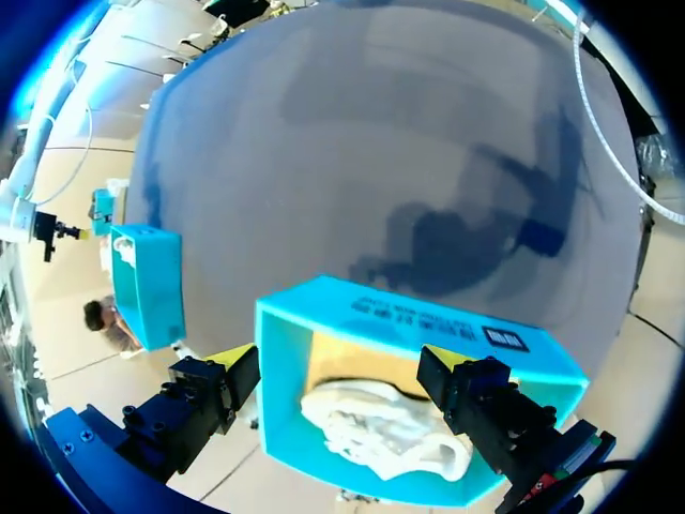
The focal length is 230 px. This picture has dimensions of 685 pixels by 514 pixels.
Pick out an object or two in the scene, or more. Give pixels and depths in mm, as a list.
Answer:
- box [417, 322]: 218 mm
- shoe [386, 433]: 234 mm

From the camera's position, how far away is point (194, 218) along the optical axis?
0.444 m

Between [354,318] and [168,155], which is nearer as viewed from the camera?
[354,318]

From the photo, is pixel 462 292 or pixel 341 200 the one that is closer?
pixel 462 292

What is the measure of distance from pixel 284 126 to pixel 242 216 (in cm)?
17.9

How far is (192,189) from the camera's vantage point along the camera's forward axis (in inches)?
17.32

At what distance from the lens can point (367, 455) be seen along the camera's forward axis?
0.764 ft

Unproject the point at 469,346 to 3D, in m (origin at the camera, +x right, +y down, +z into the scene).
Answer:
(0.119, 0.078, 0.175)

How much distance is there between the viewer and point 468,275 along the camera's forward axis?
263 millimetres

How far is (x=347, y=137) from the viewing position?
298 mm

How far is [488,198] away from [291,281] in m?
0.317

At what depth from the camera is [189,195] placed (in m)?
0.446

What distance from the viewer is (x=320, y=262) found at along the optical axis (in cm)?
33.7

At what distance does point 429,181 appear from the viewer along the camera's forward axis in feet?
0.874

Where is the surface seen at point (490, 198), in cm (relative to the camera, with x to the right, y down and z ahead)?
(19.5, -8.3, 23.9)

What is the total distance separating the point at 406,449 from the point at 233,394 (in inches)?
10.26

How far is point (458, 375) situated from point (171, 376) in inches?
4.29

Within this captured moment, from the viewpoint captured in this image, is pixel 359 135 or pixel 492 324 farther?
pixel 359 135
